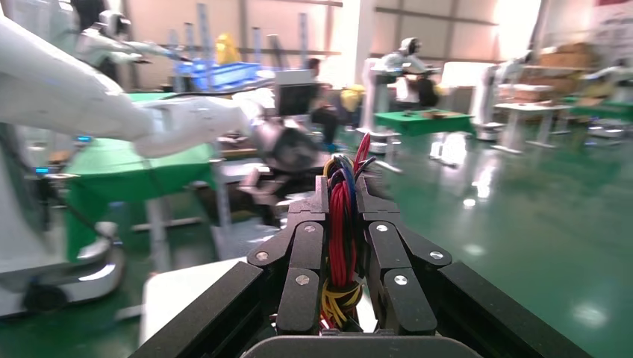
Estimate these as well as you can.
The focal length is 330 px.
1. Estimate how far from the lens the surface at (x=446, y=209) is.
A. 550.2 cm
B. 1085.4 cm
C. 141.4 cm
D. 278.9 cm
D. 278.9 cm
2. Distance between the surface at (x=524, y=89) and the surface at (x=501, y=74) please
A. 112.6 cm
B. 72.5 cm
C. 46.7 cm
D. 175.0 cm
B. 72.5 cm
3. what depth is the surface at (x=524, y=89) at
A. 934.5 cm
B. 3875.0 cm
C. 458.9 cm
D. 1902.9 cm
C. 458.9 cm
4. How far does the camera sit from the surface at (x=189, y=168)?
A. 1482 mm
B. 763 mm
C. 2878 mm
A. 1482 mm
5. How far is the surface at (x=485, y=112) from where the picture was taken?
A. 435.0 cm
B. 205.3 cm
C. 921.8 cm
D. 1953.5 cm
A. 435.0 cm
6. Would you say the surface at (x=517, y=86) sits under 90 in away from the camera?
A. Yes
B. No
B. No
